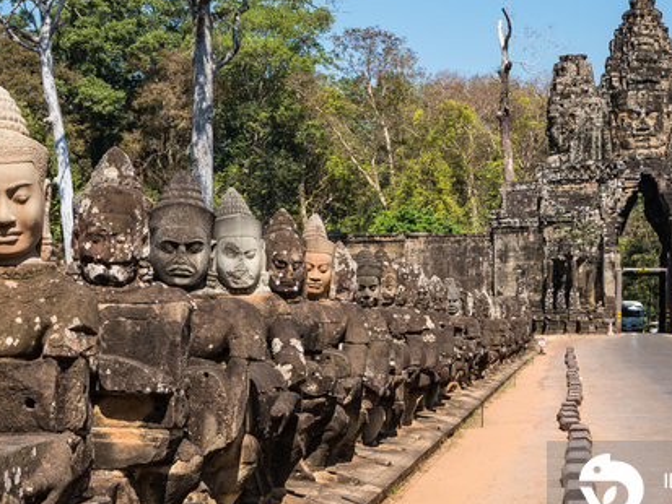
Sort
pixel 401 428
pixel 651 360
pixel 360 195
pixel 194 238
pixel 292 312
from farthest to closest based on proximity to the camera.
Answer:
pixel 360 195 → pixel 651 360 → pixel 401 428 → pixel 292 312 → pixel 194 238

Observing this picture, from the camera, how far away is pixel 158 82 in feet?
147

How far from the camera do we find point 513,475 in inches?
426

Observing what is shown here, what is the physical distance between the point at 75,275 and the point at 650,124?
49.9 metres

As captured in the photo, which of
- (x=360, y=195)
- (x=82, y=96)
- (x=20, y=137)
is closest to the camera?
(x=20, y=137)

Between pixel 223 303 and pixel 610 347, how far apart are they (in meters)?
29.8

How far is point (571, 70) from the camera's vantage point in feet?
171

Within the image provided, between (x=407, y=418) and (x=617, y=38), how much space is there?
4615 centimetres

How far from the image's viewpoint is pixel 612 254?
153ft

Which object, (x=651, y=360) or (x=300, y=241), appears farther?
(x=651, y=360)

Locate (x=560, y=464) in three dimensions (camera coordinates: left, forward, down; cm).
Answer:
(-223, 1133, 211)

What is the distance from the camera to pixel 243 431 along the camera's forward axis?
22.1 ft

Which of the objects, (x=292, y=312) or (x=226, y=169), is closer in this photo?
(x=292, y=312)

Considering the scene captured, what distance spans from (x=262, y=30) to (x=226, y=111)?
6.48 m

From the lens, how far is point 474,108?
63380 millimetres

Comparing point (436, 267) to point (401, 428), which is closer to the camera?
point (401, 428)

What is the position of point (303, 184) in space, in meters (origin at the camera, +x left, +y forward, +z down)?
(1.45, 50.19, -3.01)

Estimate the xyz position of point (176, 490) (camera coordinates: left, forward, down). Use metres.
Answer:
(0.84, 5.95, 1.26)

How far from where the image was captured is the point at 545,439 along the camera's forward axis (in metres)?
13.4

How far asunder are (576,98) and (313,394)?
45.6 m

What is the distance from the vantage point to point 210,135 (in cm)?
2680

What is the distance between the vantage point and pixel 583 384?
2101cm

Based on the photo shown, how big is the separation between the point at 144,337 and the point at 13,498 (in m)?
1.82
